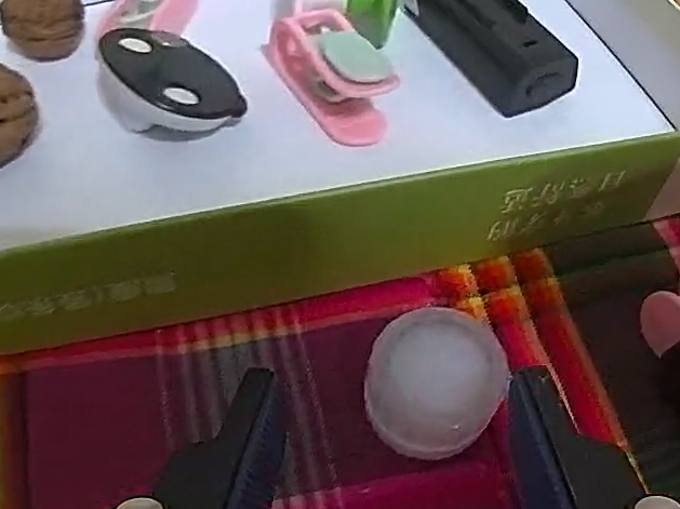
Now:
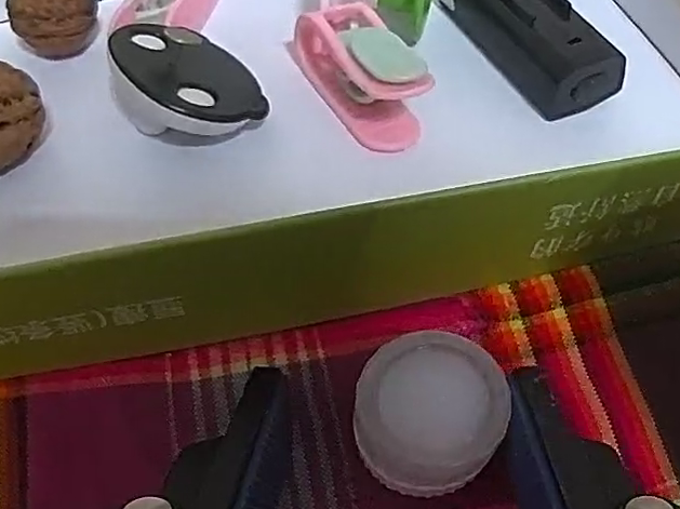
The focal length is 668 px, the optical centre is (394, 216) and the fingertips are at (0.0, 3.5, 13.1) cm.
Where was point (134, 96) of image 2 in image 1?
[123, 95]
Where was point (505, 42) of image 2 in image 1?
[466, 44]
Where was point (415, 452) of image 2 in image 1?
[413, 420]
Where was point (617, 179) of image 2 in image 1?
[566, 167]
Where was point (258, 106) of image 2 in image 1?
[238, 104]
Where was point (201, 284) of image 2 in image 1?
[190, 263]
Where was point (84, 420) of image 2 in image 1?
[83, 394]
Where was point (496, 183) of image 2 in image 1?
[453, 170]
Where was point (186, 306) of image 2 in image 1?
[177, 282]
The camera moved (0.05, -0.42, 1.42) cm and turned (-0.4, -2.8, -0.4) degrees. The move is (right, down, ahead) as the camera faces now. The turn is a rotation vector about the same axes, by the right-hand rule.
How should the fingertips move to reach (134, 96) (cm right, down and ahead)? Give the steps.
Match in image 1: (123, 95)
Lens distortion: too large to triangulate
Depth by eye ≈ 14.8 cm
Right of the camera ≈ -6.2 cm
Down from the camera ≈ -2.8 cm
Offset = (right, down, depth) - fingertips = (-6.2, -2.8, 14.8) - (0.0, 3.5, 13.1) = (-6.2, -6.3, 1.7) cm
If I closed now, would that point be between the fingertips? no
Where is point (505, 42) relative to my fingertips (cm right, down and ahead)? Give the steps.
Match in image 1: (466, 44)
Lens distortion: small
Without the rotation = (466, 44) rotated by (0.4, 2.8, 0.4) degrees = (501, 38)
Shift in x = 501 - 505 = -4 px, too small to triangulate
Depth by eye ≈ 18.7 cm
Right of the camera ≈ 3.2 cm
Down from the camera ≈ -5.0 cm
Offset = (right, down, depth) - fingertips = (3.2, -5.0, 18.7) - (0.0, 3.5, 13.1) = (3.2, -8.5, 5.6) cm
If I closed now, would that point be between the fingertips? no
